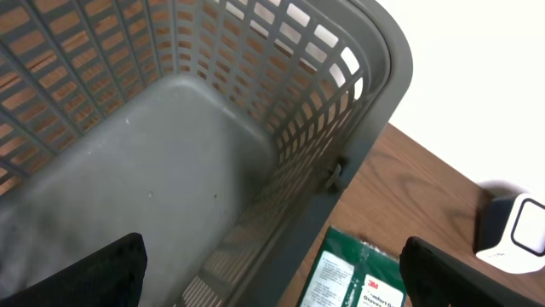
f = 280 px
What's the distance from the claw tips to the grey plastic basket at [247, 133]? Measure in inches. 14.3
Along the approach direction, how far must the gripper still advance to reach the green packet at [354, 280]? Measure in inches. 8.2
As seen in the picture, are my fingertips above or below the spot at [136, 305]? above
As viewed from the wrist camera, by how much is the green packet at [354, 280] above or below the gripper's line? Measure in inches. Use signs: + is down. 10.6
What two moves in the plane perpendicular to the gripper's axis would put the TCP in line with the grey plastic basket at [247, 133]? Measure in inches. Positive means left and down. [1.7, 3.8]
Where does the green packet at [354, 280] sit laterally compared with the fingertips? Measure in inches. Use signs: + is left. -4.6
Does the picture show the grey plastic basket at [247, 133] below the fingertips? no
